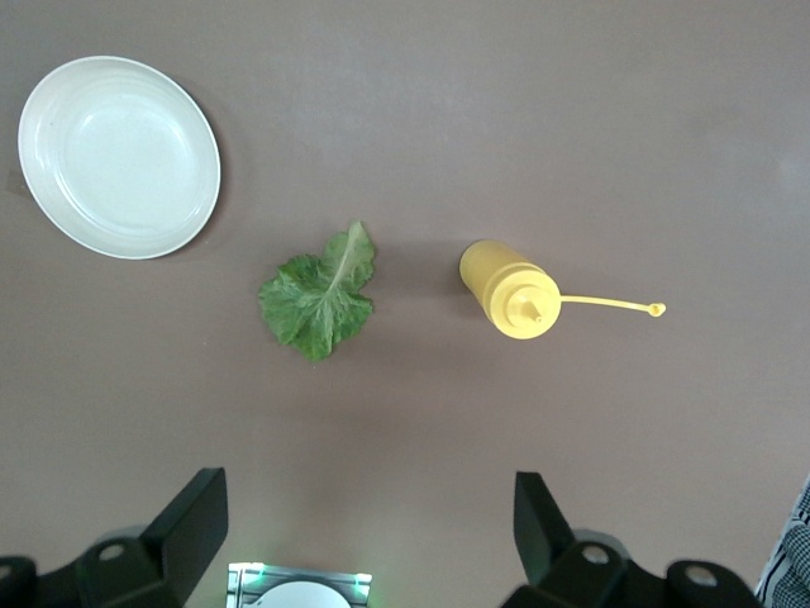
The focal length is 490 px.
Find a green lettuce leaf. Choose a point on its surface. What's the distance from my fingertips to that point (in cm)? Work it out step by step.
Where the fingertips would meet: pixel (375, 484), depth ≈ 16.4 cm
Green lettuce leaf: pixel (319, 295), depth ≈ 55.4 cm
Forward = object depth − fingertip depth = 55.4 − 16.4 = 39.0 cm
Right of the fingertips ≈ -8.9 cm
Down from the fingertips ≈ -7.1 cm
Distance = √(forward² + right² + down²) = √(39.0² + (-8.9)² + (-7.1)²) = 40.6 cm
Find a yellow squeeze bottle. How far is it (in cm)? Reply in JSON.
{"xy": [506, 289], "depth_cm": 40.9}
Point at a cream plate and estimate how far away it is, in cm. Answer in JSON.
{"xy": [118, 155], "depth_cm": 51.3}
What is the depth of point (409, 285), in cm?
57.7
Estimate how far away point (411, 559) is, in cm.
68.6
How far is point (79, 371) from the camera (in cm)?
58.5
